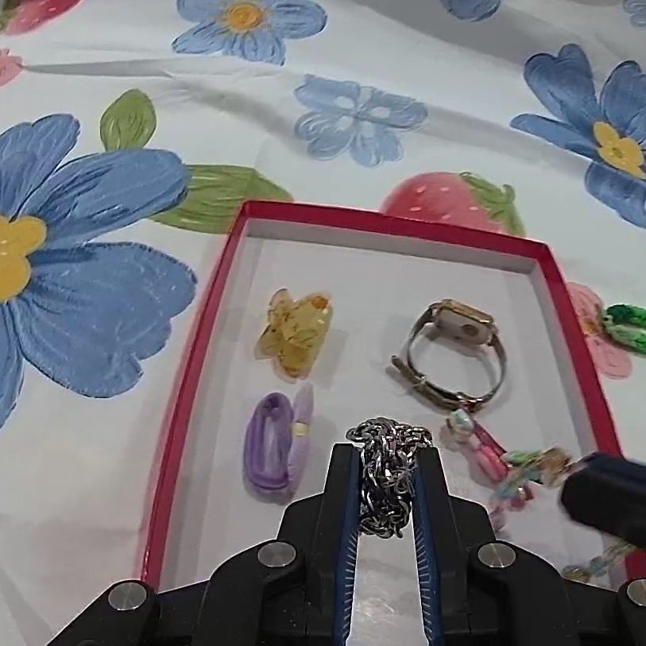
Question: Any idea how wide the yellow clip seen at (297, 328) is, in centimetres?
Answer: 3.0

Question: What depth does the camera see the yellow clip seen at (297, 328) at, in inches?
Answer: 9.7

